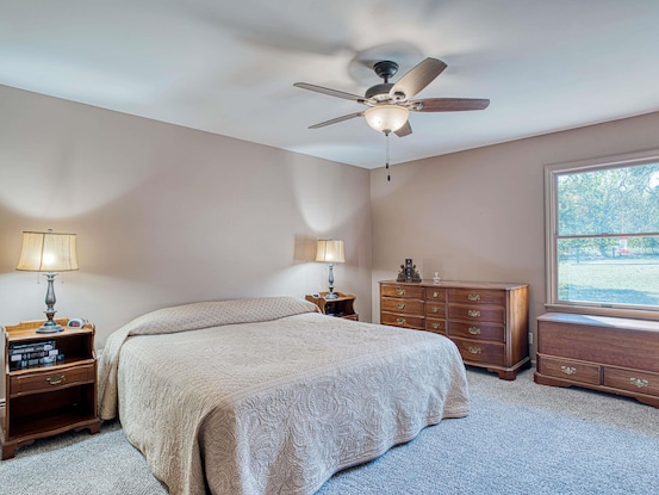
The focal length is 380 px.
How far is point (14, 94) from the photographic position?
9.32 ft

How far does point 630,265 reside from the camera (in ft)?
11.3

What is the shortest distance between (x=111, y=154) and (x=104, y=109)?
374 millimetres

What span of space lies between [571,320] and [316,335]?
2376 millimetres

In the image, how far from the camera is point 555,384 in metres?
3.41

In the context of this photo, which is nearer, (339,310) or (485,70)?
(485,70)

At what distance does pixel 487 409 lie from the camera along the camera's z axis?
9.62 feet

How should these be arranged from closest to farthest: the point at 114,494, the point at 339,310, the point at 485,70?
1. the point at 114,494
2. the point at 485,70
3. the point at 339,310

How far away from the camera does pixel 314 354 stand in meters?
2.31

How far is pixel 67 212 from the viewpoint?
303 centimetres

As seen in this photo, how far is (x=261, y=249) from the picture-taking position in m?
4.24

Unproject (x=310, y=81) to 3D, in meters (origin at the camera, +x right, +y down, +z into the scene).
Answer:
(-0.13, -1.19, 2.74)

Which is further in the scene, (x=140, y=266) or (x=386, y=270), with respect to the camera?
(x=386, y=270)

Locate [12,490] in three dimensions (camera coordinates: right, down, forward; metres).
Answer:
(-1.67, 1.28, 2.03)

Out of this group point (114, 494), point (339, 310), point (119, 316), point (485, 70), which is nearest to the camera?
point (114, 494)

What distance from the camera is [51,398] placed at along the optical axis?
2787mm

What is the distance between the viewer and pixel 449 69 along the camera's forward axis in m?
2.53

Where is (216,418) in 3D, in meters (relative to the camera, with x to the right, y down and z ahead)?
(-0.50, 0.75, 1.67)

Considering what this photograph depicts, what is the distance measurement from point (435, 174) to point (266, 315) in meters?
2.81

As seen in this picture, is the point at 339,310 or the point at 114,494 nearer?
the point at 114,494

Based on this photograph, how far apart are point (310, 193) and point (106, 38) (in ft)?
9.18

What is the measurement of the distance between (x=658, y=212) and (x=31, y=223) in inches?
204

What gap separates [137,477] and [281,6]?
2632mm
